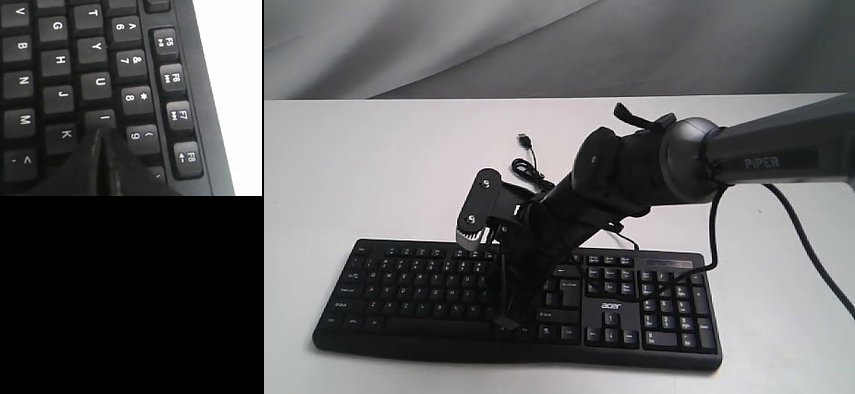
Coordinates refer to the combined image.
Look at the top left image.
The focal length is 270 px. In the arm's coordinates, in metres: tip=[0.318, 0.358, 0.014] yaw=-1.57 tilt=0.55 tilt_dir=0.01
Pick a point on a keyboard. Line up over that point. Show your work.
Keyboard: at (55, 27)
Spot straight below the gripper: (101, 162)
Error right in the picture: about -0.024 m
Error up in the picture: about 0.066 m
Picture right, in the arm's axes = (cos(yaw), sin(yaw)) = (cos(-1.57), sin(-1.57)) = (0.001, -1.000)
Picture up, in the arm's axes = (-sin(yaw), cos(yaw)) = (1.000, 0.001)
Move = error right * picture right + error up * picture up = -0.024 * (0.001, -1.000) + 0.066 * (1.000, 0.001) = (0.066, 0.024) m
New position = tip + move = (0.318, 0.358) + (0.066, 0.024) = (0.384, 0.382) m
Length of the move = sqrt(0.066^2 + 0.024^2) = 0.070 m
Lined up already (within 0.02 m)? 0.070 >= 0.02, so no
